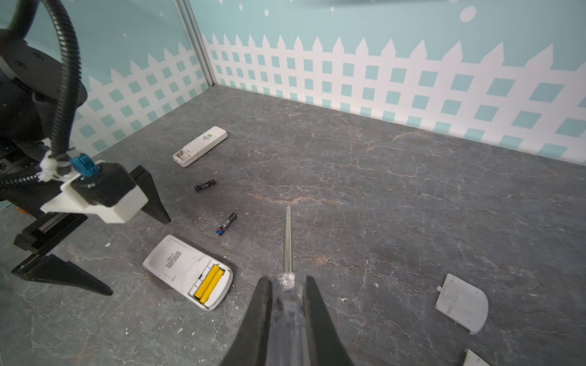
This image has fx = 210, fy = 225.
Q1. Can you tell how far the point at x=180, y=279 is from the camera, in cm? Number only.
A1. 29.4

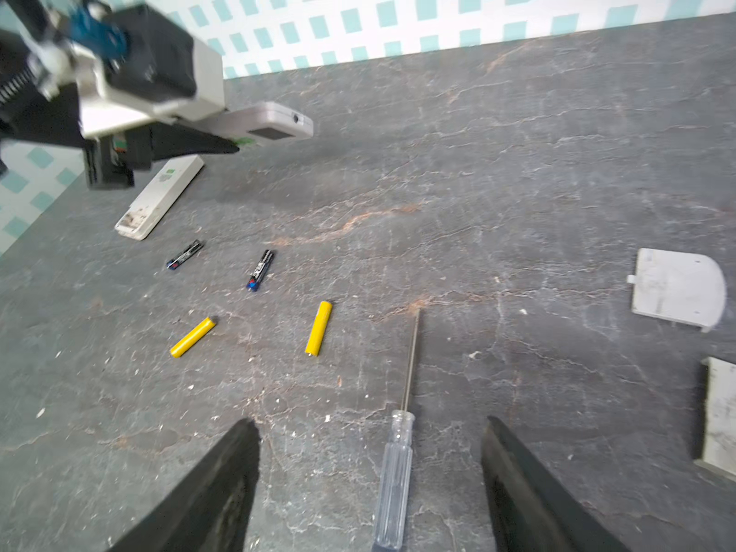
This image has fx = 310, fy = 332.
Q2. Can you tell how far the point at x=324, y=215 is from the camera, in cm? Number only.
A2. 33.4

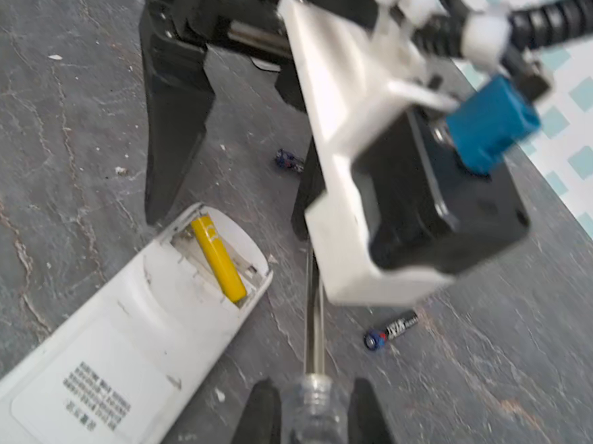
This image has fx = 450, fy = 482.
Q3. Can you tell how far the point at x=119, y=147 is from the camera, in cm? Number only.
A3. 25.4

